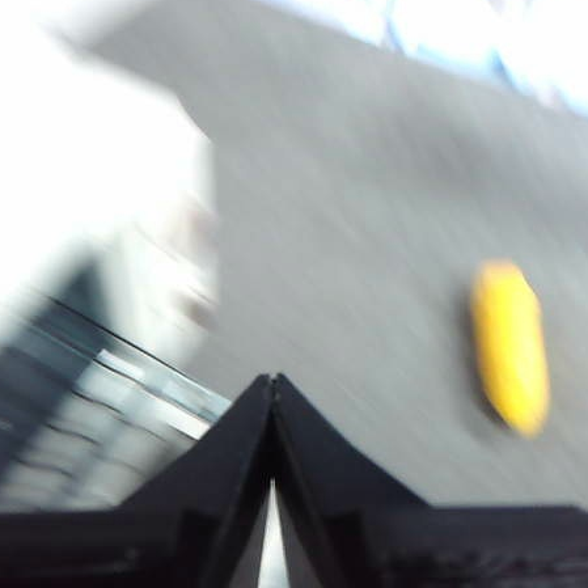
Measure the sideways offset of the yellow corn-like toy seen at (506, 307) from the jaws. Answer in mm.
Close to 194 millimeters to the right.
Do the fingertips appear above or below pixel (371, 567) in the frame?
In the frame, the fingertips are above pixel (371, 567).
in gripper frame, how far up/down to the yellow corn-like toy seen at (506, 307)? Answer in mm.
It's 127 millimeters down.
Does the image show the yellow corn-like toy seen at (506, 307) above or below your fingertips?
In the image, the yellow corn-like toy seen at (506, 307) is above the fingertips.
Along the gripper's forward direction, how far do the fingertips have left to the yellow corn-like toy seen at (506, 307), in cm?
I'd say 35 centimeters.
